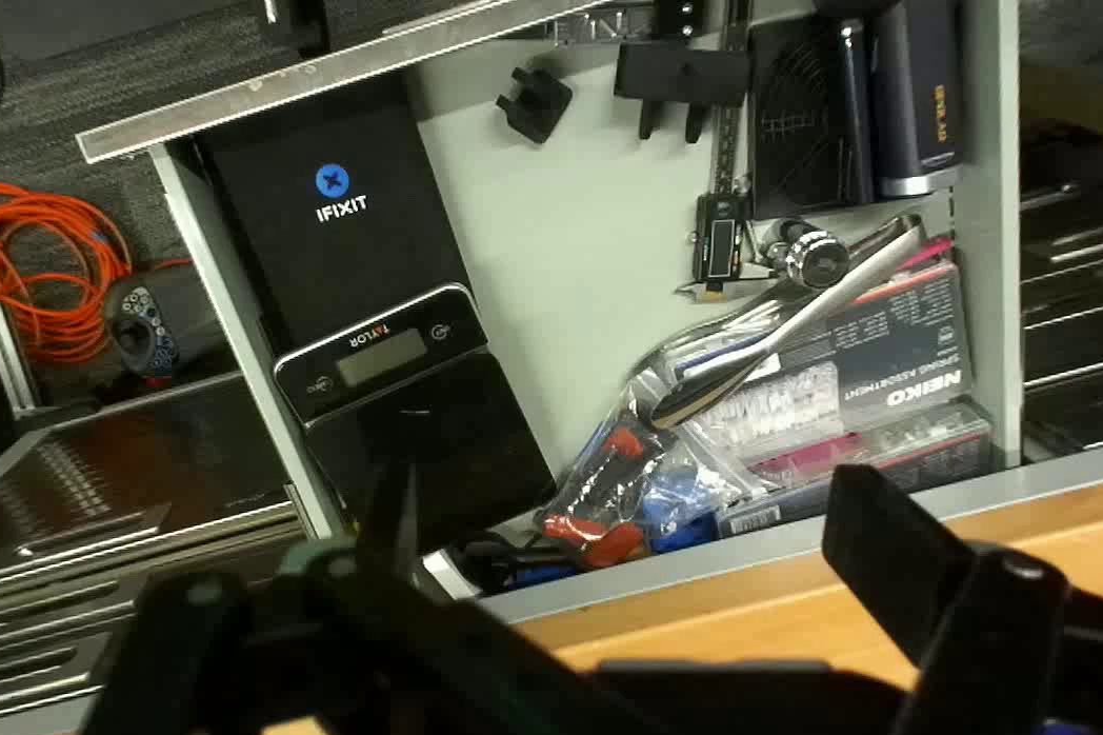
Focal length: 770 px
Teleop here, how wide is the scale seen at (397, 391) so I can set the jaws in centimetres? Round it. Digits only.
15

